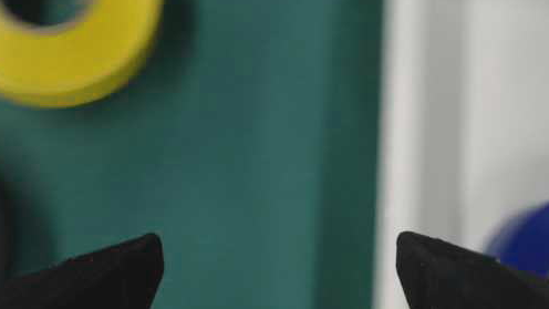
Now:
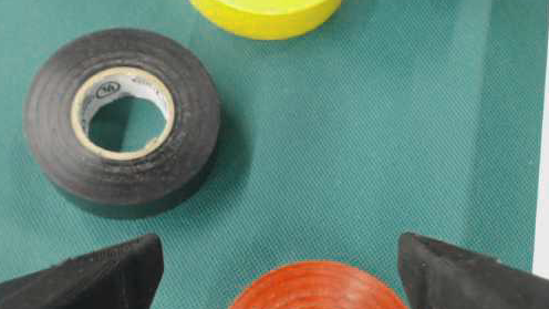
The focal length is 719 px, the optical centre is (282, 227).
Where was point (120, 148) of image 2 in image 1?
out of view
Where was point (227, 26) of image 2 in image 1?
[12, 97]
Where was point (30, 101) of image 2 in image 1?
out of view
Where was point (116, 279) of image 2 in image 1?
on the gripper
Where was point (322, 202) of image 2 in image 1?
hidden
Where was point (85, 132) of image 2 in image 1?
out of view
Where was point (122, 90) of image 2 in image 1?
out of view
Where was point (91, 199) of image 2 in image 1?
out of view
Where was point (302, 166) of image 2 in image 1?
hidden
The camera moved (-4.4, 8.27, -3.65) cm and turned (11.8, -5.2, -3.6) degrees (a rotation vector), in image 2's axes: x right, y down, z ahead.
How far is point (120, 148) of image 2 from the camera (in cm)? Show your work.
Match in image 1: out of view, so can't triangulate
Depth ≈ 27.1 cm
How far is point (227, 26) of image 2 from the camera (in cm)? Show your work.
Match in image 1: (12, 97)
Lens distortion: small
Without the rotation = (12, 97) rotated by (-11.8, 5.2, 3.6) degrees = (92, 234)
Disparity in y = 234 - 26 = 208 px
Pixels from centre = 234 - 227 = 7 px
Depth = (focal length * move down - pixels from centre * move ahead) / disparity = (719 * 8.27 - 7 * (-3.65)) / 208 = (5946.13 - (-25.55)) / 208 = 5971.68 / 208 = 28.7 cm
